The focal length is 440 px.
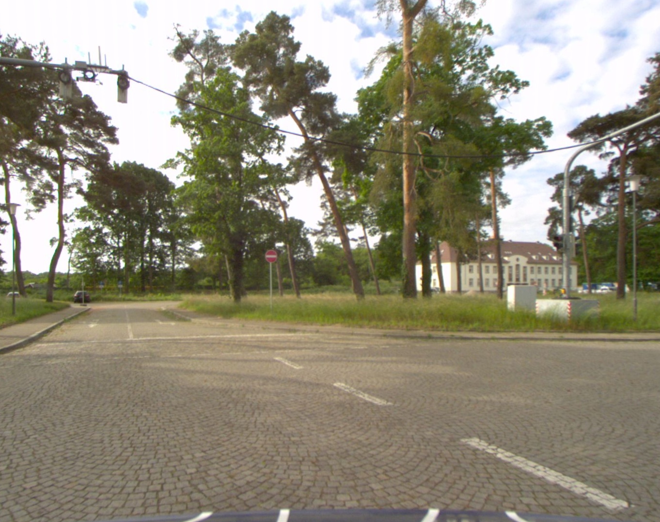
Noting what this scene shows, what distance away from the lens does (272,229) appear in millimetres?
26124

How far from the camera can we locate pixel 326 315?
1958 centimetres

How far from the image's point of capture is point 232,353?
1140 cm

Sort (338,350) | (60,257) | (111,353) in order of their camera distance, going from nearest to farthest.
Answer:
(111,353) < (338,350) < (60,257)

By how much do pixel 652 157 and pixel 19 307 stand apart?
36.1 meters

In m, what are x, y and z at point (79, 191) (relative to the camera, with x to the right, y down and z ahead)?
(-21.45, -5.91, 35.87)

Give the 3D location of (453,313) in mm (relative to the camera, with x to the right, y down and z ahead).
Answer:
(4480, 1996, 16929)

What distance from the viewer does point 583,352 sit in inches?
483

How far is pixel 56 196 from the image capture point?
40.2 m

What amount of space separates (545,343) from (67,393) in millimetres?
13446

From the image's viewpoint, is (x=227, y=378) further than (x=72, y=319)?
No

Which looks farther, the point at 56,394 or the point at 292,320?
the point at 292,320

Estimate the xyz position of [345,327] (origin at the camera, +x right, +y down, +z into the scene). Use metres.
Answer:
(0.48, 2.66, 17.59)

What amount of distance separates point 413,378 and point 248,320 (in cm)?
1367

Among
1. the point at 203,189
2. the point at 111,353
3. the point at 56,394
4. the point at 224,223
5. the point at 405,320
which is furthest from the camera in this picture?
the point at 224,223

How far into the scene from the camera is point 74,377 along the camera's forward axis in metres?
7.75

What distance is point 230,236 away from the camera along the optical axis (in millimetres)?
24465

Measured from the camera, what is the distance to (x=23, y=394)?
21.1 feet

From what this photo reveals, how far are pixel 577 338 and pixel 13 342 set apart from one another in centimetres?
1817

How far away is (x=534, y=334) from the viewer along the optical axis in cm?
1579

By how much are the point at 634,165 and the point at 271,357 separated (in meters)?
28.9

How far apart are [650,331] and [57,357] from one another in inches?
731

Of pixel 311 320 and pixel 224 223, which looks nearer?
pixel 311 320
